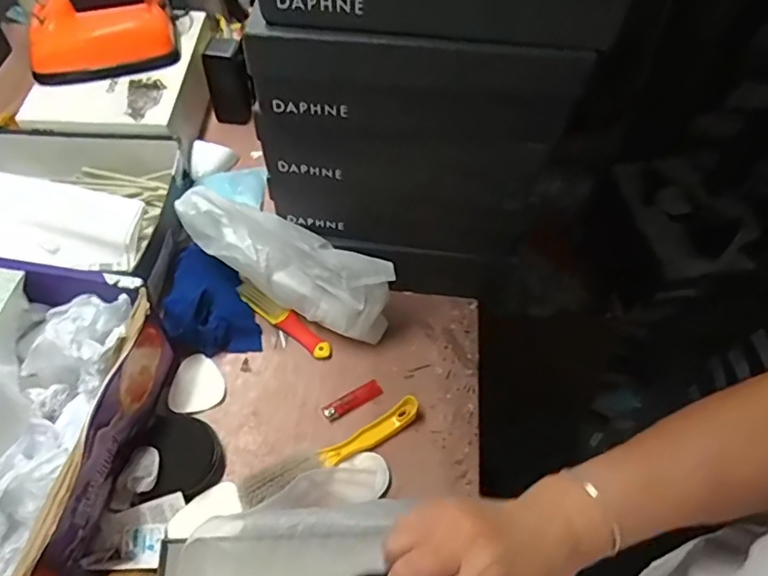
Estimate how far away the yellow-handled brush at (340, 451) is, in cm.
65.2
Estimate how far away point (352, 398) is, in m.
0.700
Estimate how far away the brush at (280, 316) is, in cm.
75.0
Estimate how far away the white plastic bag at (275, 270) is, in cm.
70.5
